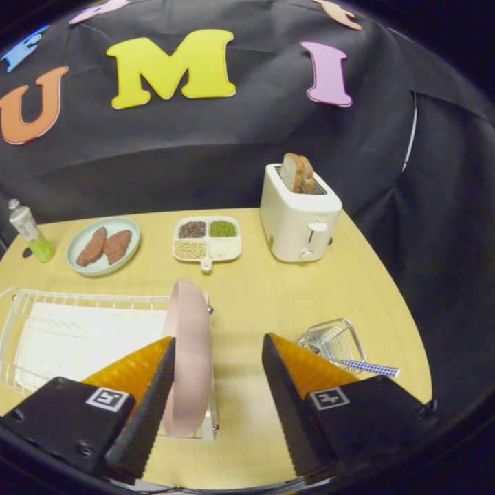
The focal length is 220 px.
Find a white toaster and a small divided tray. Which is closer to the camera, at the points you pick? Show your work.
White toaster: pixel (299, 215), depth: about 38.7 cm
Small divided tray: pixel (216, 248), depth: about 51.6 cm
Compare the depths: 38.7 < 51.6
Closer: white toaster
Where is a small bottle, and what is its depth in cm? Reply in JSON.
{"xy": [45, 248], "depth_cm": 46.1}
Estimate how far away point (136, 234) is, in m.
0.544
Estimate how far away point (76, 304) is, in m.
0.378
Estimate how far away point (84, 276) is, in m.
0.456
